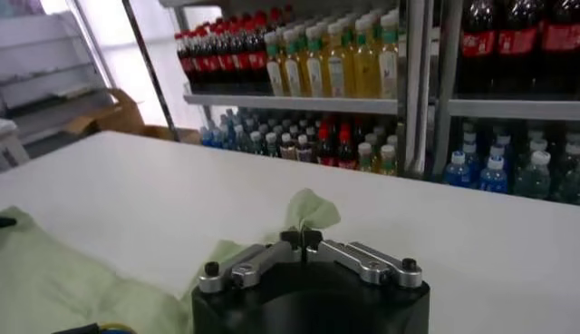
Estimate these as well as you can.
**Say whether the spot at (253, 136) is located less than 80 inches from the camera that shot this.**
yes

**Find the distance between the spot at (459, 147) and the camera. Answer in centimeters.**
About 87.4 centimeters from the camera.

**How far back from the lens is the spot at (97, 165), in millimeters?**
Estimated at 566 millimeters.

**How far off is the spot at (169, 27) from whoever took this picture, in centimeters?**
The depth is 203.5 centimeters.

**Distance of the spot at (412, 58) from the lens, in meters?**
Its depth is about 0.625 meters.

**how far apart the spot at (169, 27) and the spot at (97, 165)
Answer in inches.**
About 71.5 inches, straight-line.

